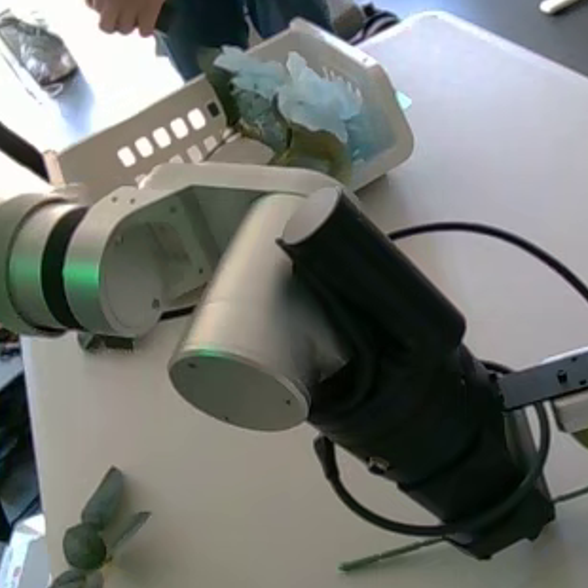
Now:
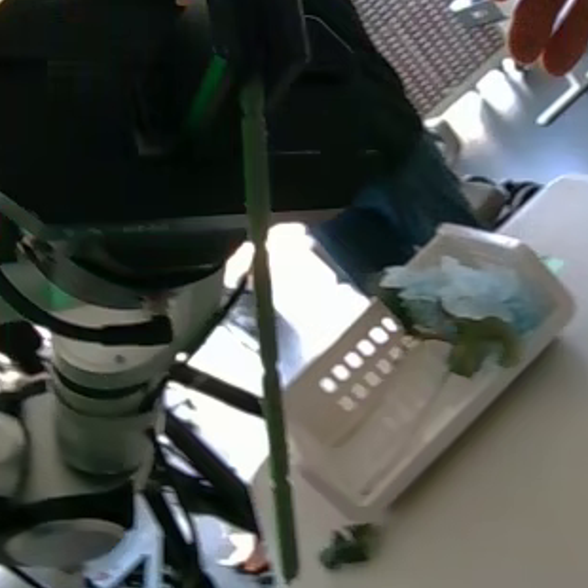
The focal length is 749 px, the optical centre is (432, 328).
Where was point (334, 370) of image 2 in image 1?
[137, 144]
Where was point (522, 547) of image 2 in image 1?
hidden
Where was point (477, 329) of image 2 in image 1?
[307, 141]
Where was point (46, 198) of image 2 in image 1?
out of view
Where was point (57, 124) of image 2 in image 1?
out of view
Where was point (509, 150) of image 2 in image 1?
out of view
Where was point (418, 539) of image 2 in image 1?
hidden
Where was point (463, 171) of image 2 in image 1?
out of view
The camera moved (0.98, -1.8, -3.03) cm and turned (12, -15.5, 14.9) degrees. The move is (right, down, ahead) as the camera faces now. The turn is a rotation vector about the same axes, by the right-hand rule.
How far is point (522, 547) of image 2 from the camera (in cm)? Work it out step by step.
In image 1: hidden, so can't triangulate
Depth by eye: about 68.9 cm
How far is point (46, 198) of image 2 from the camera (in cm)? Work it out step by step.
In image 1: out of view, so can't triangulate
Depth by eye: about 20.1 cm
